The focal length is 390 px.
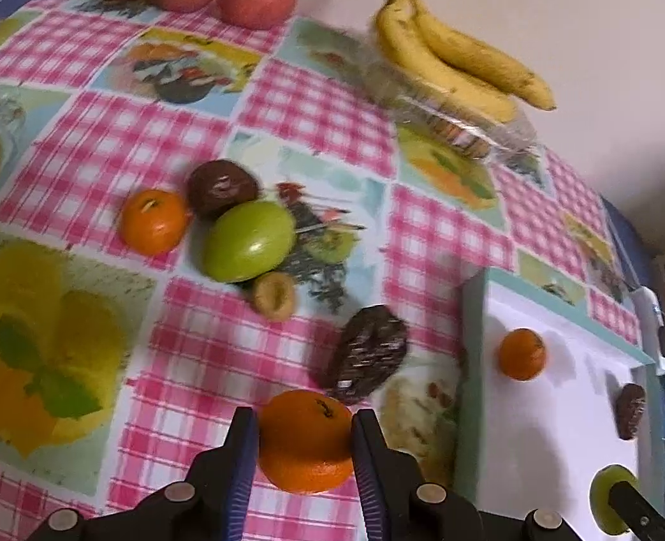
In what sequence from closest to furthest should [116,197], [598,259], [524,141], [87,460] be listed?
[87,460]
[116,197]
[524,141]
[598,259]

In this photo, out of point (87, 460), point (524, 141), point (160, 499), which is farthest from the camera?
point (524, 141)

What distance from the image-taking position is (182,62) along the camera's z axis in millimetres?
280

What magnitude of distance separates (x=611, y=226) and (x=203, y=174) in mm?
578

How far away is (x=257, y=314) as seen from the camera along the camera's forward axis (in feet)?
0.681

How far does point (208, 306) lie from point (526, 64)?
0.485 m

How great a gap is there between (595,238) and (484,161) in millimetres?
214

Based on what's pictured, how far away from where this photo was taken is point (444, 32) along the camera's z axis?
31.4cm

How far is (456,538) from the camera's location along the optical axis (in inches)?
2.27

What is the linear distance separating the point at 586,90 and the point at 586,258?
244 millimetres

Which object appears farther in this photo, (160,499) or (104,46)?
(104,46)

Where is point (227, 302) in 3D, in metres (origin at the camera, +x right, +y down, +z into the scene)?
(-0.056, 0.017, 0.204)

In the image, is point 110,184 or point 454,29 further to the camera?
point 454,29

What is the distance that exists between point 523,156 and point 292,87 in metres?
0.312

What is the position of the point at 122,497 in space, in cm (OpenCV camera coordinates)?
(-9.3, 10.0, 13.5)

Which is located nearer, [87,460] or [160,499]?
[160,499]

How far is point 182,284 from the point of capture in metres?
0.198

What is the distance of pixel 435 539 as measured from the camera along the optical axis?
0.061 metres

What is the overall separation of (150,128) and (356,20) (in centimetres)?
31.9

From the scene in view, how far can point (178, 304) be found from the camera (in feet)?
0.630

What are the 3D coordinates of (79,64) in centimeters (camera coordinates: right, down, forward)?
(-20.0, -17.7, 24.0)

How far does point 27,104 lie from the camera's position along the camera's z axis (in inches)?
8.18

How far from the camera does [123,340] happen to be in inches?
6.73
